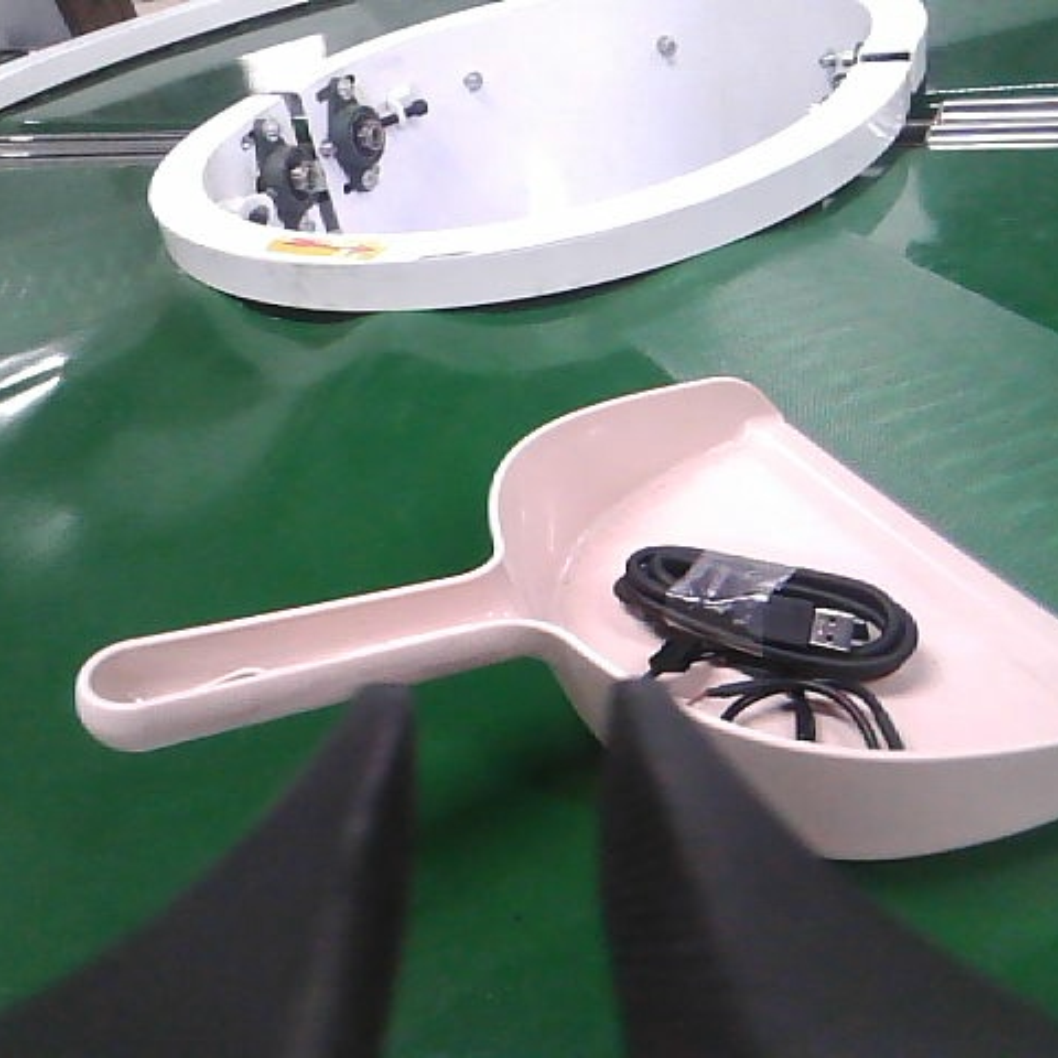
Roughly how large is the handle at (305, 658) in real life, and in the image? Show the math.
Real span: about 12.3 cm
Edges: (77, 708), (517, 612)
Span in the image = sqrt((517 - 77)^2 + (708 - 612)^2) = 450 px
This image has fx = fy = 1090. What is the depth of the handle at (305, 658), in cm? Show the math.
Depth = focal length * real span / span in the image = 1090 * 12.3 / 450 = 29.8 cm
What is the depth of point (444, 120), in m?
1.101
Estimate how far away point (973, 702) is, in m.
0.337
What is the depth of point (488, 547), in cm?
45.0
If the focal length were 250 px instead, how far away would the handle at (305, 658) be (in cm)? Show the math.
Depth = focal length * real span / span in the image = 250 * 12.3 / 450 = 6.8 cm
